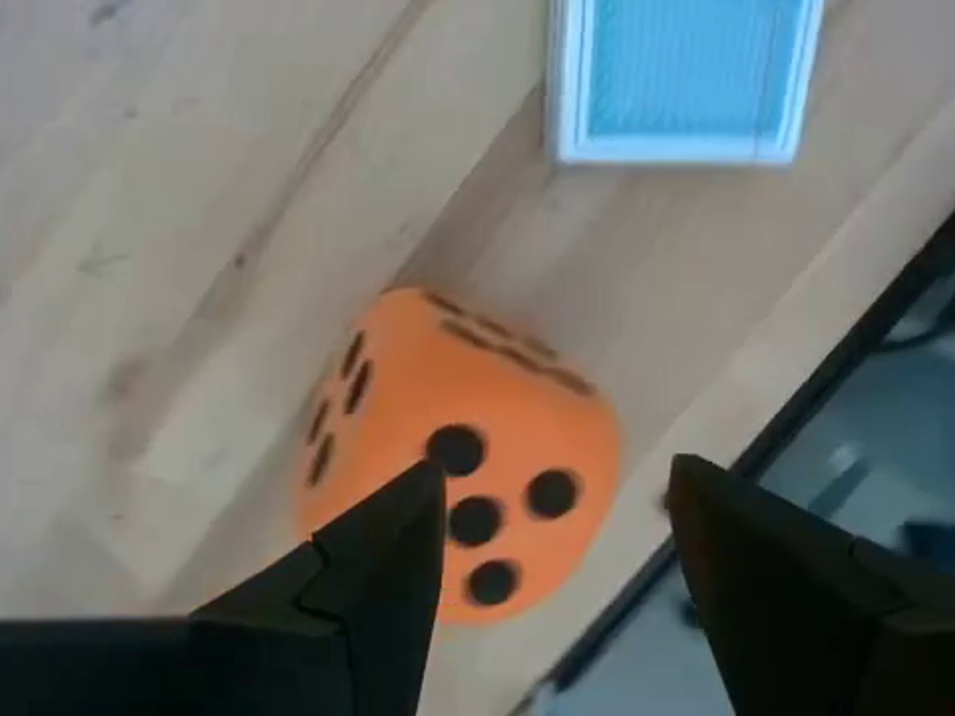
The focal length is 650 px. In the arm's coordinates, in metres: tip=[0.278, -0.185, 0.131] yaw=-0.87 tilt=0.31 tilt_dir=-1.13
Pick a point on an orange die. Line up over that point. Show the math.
Orange die: at (456, 394)
Going straight down, the gripper lands at: (453, 329)
Offset right in the image ≈ -0.003 m
Offset up in the image ≈ -0.012 m
Image right, in the arm's axes = (cos(yaw), sin(yaw)) = (cos(-0.87), sin(-0.87)) = (0.645, -0.764)
Image up, in the arm's axes = (-sin(yaw), cos(yaw)) = (0.764, 0.645)
Move = offset right * image right + offset up * image up = -0.003 * (0.645, -0.764) + (-0.012) * (0.764, 0.645) = (-0.011, -0.005) m
Goal = tip + move = (0.278, -0.185) + (-0.011, -0.005) = (0.267, -0.190) m
Length of the move = sqrt((-0.011)^2 + (-0.005)^2) = 0.012 m
Lined up to begin with (within 0.02 m)? 0.012 < 0.02, so yes
